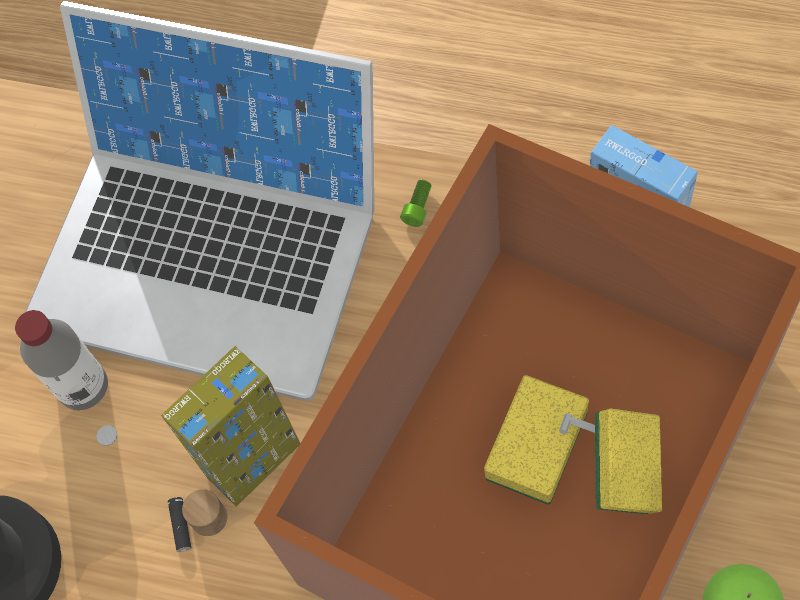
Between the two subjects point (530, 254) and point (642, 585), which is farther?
point (530, 254)

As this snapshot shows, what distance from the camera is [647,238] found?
3.911ft

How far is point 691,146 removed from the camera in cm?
219.7

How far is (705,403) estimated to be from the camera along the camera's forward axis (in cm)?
129.1

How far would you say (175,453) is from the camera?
4.329ft

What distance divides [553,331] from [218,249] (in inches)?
13.84

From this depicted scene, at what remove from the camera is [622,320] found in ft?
4.373

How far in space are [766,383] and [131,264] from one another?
64.3 centimetres

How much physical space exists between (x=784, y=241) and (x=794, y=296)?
27.5 cm

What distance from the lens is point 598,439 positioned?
1.232 meters

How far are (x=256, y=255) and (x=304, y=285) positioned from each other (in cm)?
6.1

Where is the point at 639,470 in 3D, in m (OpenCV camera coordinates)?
(0.215, 0.153, 1.222)

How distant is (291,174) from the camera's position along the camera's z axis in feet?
4.550

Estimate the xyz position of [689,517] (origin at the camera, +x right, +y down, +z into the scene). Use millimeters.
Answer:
(219, 164, 1028)

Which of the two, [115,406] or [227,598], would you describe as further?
[115,406]

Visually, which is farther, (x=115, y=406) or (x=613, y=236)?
(x=115, y=406)

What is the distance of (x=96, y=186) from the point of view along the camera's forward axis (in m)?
1.438
